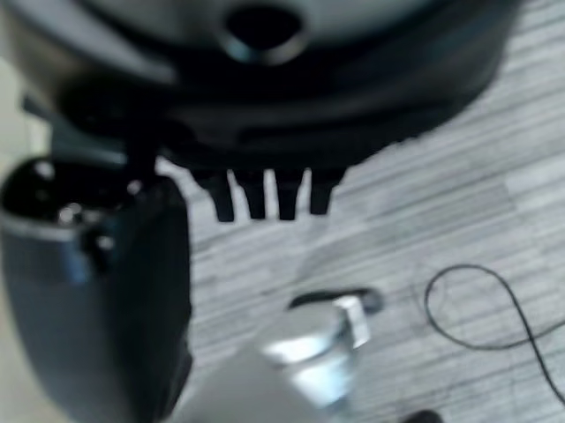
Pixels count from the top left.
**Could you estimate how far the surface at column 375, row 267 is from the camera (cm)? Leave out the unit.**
58.9

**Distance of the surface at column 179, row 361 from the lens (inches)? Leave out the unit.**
3.6

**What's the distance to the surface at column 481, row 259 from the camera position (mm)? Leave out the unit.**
558

